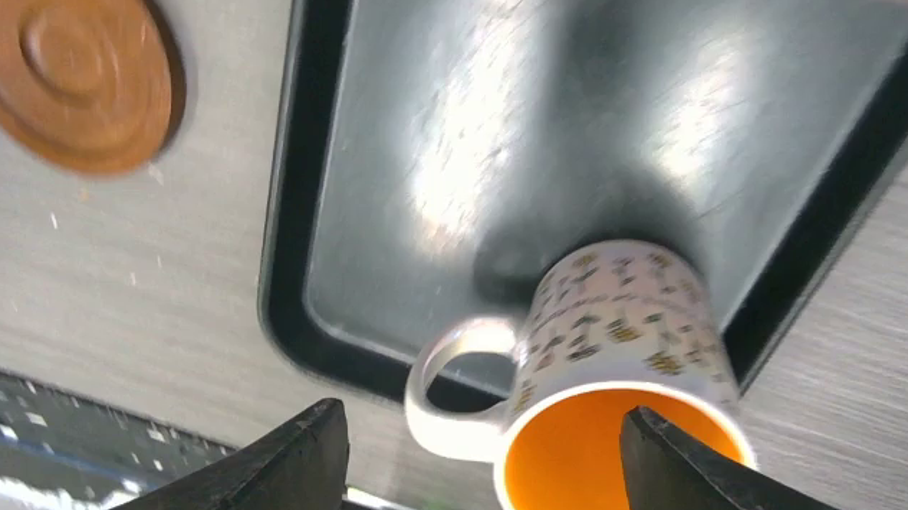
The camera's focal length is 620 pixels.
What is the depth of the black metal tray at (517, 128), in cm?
26.0
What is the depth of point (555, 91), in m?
0.262
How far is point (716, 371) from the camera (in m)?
0.211
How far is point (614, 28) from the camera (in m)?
0.246
